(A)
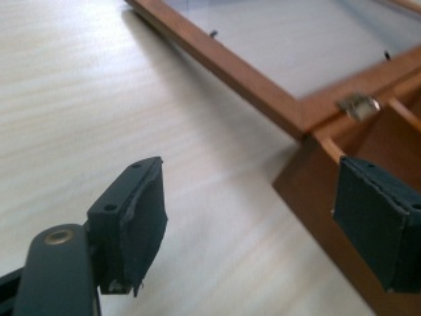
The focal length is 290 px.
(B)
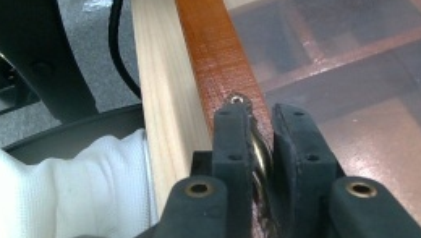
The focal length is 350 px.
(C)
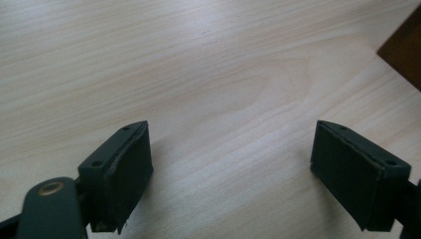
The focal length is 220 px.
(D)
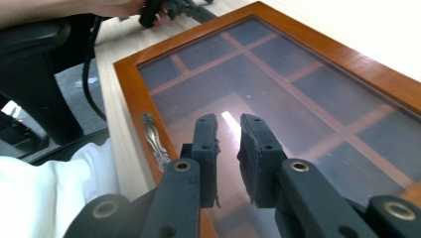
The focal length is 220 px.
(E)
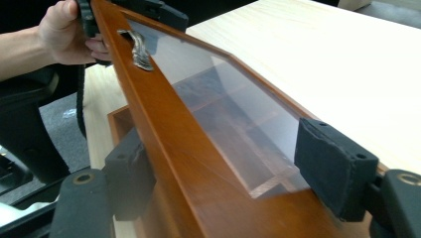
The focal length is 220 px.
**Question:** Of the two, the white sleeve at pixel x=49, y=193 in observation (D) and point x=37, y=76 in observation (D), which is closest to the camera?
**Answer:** the white sleeve at pixel x=49, y=193 in observation (D)

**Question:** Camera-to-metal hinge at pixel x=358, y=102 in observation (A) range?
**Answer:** about 155 mm

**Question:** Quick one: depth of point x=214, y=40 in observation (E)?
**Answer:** about 502 mm

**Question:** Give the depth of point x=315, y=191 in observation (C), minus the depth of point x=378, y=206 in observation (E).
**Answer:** 34 mm

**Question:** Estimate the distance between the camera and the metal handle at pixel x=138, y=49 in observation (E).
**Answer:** about 139 mm

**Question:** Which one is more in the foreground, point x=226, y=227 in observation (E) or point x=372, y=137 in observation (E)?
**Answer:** point x=226, y=227 in observation (E)

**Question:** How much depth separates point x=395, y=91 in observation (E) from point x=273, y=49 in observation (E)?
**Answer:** about 129 mm

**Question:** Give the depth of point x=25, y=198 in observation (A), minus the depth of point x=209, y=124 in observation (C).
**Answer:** 26 mm

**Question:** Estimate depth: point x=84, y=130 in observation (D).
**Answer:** about 1274 mm

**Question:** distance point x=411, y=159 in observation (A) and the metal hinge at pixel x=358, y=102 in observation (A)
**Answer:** about 46 mm

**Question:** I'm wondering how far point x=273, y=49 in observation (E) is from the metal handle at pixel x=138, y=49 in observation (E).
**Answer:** about 353 mm

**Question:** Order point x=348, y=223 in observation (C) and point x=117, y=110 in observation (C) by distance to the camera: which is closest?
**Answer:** point x=348, y=223 in observation (C)

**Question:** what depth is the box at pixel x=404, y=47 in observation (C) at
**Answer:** about 124 mm

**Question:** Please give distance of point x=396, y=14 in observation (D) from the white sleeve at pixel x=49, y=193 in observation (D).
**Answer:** about 525 mm

